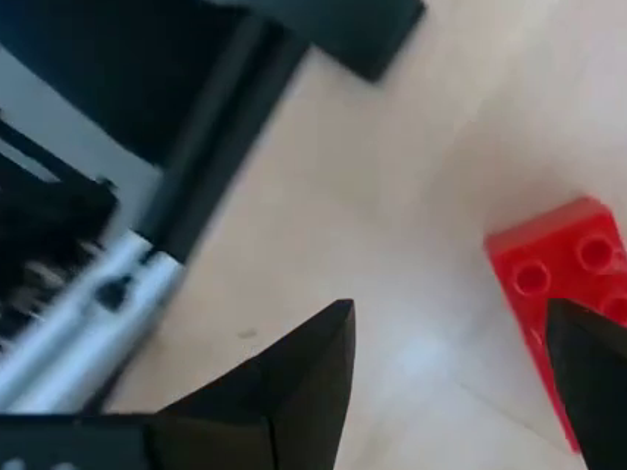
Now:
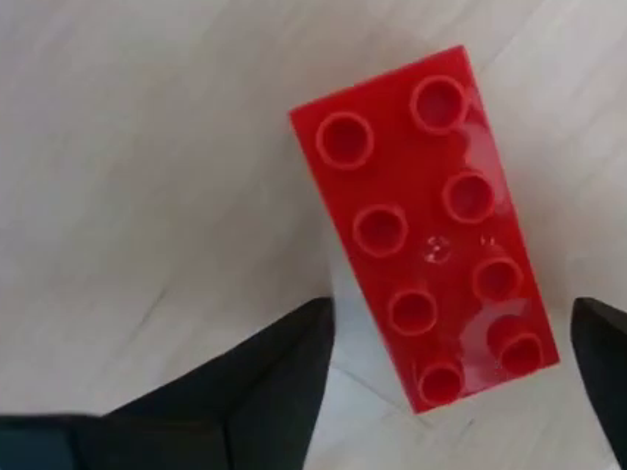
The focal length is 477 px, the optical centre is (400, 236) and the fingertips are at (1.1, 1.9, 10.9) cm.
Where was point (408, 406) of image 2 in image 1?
[568, 446]
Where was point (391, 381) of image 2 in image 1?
[553, 427]
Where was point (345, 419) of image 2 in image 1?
[516, 451]
